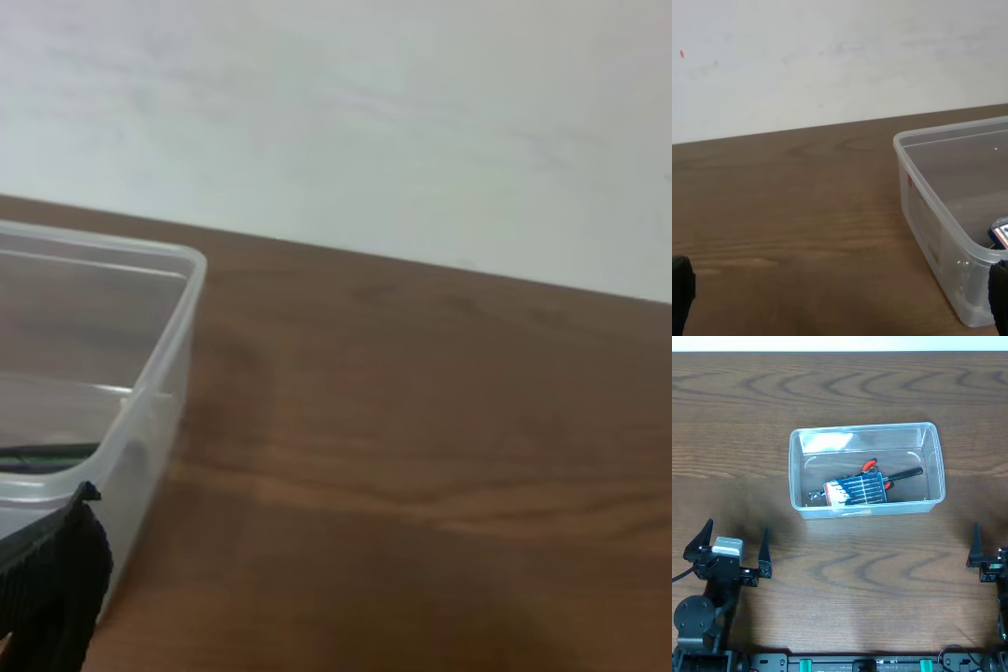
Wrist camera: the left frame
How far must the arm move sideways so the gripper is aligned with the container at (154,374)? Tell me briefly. 3.8 inches to the left.
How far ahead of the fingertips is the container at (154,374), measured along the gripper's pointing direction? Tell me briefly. 5.6 inches from the fingertips.
